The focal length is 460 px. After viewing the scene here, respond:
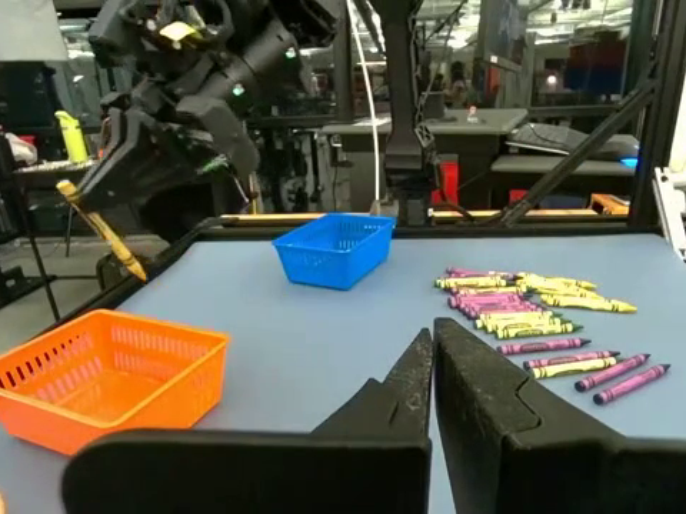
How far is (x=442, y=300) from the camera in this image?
53.1cm

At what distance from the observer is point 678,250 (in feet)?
1.994

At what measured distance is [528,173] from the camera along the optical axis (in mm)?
986

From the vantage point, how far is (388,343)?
17.74 inches

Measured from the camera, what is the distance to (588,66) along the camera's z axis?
3109 millimetres

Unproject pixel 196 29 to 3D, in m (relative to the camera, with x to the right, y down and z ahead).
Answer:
(-0.102, -0.159, 0.332)

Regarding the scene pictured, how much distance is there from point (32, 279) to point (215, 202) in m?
1.430

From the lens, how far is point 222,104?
30.1 cm

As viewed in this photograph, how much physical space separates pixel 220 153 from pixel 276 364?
0.203 meters

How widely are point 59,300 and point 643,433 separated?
9.481ft

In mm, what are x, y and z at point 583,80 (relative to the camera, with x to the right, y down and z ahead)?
(1702, -1249, 3141)

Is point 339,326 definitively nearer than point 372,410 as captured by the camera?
No

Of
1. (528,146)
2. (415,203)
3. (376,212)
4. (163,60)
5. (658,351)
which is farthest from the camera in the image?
(528,146)

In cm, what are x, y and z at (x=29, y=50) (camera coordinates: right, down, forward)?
(-195.5, -129.3, 304.2)

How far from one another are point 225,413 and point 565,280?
41.6cm

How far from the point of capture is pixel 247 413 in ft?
1.204

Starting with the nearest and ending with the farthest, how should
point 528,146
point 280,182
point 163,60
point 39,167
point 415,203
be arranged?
point 163,60, point 415,203, point 528,146, point 39,167, point 280,182

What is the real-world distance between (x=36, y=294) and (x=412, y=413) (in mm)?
3142

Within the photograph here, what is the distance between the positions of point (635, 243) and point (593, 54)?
307.8 centimetres

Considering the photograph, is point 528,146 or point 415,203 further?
point 528,146

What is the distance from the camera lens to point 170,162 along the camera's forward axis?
347 mm

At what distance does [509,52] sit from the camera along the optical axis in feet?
3.615
